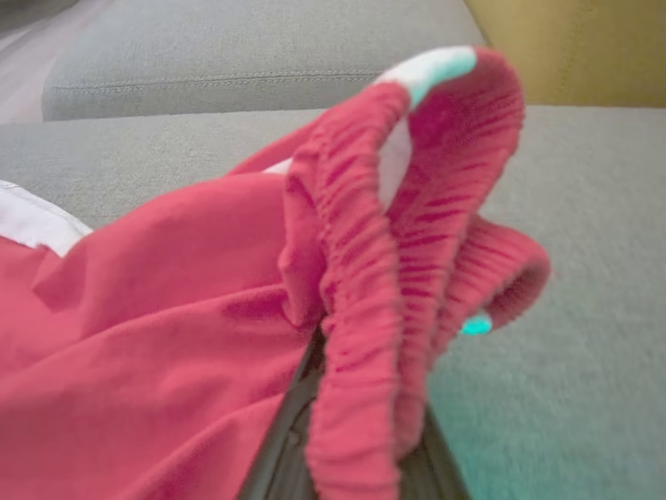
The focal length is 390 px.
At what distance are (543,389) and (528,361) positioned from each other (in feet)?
0.040

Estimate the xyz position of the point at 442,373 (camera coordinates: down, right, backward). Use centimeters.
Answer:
(4.9, 4.4, -15.7)

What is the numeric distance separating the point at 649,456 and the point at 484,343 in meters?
0.067

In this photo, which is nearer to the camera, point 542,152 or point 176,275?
point 176,275

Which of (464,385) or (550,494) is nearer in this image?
(550,494)

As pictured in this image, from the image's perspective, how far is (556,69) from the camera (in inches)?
13.89

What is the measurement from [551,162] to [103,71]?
1.612 feet

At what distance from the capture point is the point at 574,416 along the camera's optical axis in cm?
14.3

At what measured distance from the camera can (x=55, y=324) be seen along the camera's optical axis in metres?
0.171

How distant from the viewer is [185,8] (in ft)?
1.834

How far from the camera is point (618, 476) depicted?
0.129m

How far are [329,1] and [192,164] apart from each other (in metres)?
0.401

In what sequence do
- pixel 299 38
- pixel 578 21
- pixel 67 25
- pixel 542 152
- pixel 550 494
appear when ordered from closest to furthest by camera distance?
1. pixel 550 494
2. pixel 542 152
3. pixel 578 21
4. pixel 299 38
5. pixel 67 25

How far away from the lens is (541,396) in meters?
0.148

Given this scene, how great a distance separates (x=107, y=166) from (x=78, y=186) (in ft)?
0.081

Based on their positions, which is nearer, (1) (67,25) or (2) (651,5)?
(2) (651,5)

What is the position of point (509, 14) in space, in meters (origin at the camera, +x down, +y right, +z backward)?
(-0.239, 0.179, -0.389)

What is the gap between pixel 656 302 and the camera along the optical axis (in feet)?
0.563

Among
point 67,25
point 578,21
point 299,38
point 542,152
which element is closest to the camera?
point 542,152

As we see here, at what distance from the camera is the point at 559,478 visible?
0.426 feet

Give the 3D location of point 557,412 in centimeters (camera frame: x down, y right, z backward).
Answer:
(6.1, 8.4, -14.4)

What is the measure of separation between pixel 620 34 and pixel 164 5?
0.594 metres

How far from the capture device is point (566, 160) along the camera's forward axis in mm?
252
